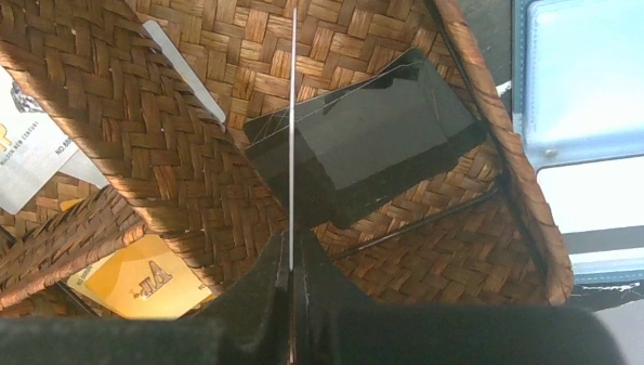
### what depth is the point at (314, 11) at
It's roughly 7.4 inches from the lens.

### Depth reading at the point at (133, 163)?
Around 6.0 inches.

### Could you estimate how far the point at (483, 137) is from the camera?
8.2 inches or so.

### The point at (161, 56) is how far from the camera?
Roughly 7.8 inches.

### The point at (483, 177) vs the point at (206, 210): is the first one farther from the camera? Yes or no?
yes

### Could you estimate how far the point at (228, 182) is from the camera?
Close to 7.9 inches.

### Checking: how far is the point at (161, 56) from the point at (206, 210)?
Around 2.9 inches, point to point.

